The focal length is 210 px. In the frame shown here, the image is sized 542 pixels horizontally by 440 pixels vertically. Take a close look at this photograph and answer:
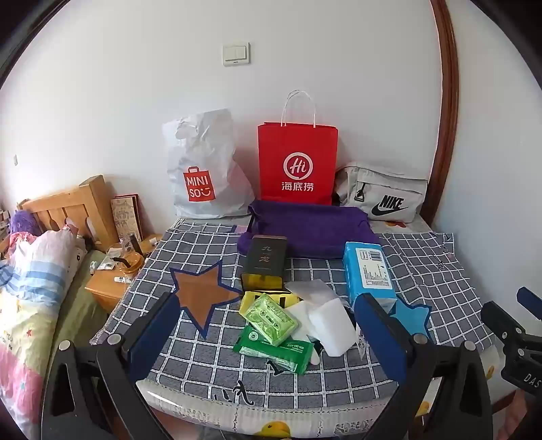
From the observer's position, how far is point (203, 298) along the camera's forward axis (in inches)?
15.45

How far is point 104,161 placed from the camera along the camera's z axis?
682mm

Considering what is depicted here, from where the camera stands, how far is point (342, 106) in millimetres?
565

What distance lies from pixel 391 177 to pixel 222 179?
1.732 ft

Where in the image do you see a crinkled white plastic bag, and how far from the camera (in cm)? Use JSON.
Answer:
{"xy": [203, 162], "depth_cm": 50.0}

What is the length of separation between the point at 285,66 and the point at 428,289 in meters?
0.758

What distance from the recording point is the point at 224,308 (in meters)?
0.377

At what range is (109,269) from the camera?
0.661 meters

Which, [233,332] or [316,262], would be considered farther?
[316,262]

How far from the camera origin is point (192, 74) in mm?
512

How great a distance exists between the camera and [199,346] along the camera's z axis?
1.012ft

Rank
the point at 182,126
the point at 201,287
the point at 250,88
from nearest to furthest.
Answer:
the point at 201,287 → the point at 182,126 → the point at 250,88

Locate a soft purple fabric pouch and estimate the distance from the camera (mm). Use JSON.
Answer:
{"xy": [311, 230], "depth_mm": 579}

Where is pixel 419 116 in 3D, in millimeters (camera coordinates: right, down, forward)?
(581, -453, 538)

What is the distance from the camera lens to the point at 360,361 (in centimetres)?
28.0

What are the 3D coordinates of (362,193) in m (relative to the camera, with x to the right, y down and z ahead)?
(0.303, -0.133, 0.605)

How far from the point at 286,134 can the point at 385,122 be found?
0.390m

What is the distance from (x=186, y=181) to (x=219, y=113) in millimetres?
211

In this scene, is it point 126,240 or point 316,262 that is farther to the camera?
point 126,240
